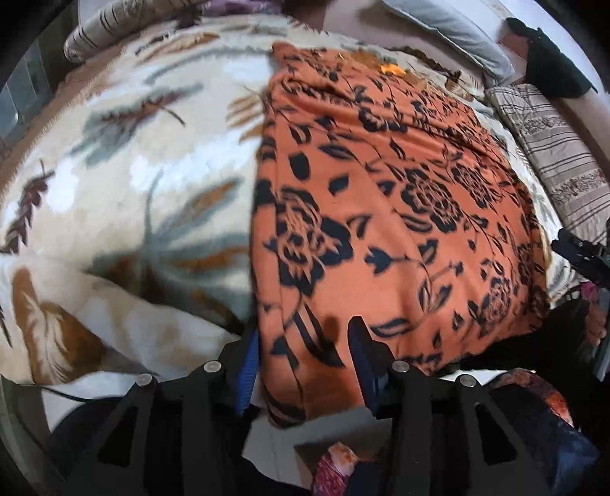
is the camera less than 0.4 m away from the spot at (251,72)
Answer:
yes
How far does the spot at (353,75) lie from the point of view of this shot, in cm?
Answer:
It's 24.1 cm away.
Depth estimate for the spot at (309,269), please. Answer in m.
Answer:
The depth is 0.132 m.
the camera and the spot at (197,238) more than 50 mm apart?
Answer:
yes
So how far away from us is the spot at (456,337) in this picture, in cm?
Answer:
Looks like 16.5 cm.
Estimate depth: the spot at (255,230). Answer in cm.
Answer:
About 12.7 cm.
